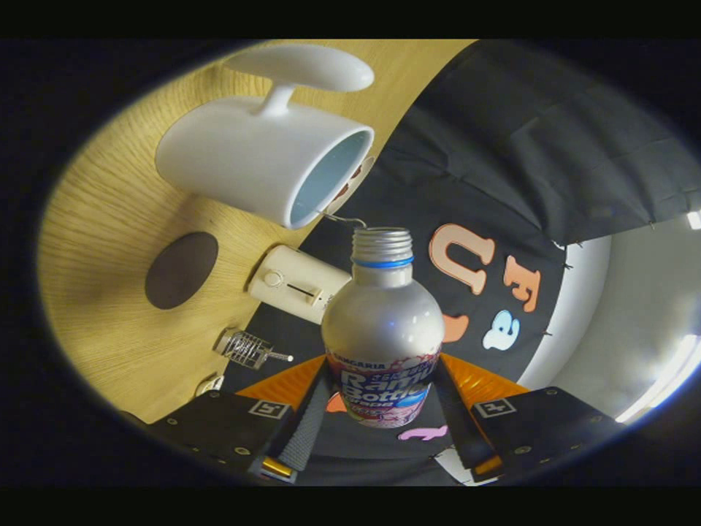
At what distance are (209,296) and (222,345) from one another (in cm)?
18.7

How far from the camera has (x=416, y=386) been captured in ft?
0.36

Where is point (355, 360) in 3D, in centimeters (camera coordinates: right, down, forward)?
(0.2, 5.2, 10.3)

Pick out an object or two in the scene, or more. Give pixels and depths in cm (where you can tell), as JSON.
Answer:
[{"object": "cream toaster", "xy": [298, 283], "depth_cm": 40.6}, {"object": "pale wood-grain table", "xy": [100, 219]}, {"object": "small wire rack", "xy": [244, 348]}, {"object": "white ceramic cup", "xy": [264, 164]}]

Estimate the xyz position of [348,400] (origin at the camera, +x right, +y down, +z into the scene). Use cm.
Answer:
(-0.4, 9.6, 12.3)

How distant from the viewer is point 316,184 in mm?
142

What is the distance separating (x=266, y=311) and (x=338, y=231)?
32.2 centimetres

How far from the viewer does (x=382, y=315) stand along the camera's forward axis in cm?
10.0

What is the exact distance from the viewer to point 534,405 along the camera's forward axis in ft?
0.18

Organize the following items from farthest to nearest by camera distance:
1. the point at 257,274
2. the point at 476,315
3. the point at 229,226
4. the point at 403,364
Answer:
the point at 476,315, the point at 257,274, the point at 229,226, the point at 403,364

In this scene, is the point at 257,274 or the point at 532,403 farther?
the point at 257,274

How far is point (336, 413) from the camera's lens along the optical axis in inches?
23.29

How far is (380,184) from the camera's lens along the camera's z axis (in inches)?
27.31

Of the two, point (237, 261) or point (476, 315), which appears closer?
point (237, 261)

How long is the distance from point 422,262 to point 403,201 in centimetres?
22.2

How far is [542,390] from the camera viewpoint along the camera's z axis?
0.06 metres

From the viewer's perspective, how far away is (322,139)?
8.1 cm

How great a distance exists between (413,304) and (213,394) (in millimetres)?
103
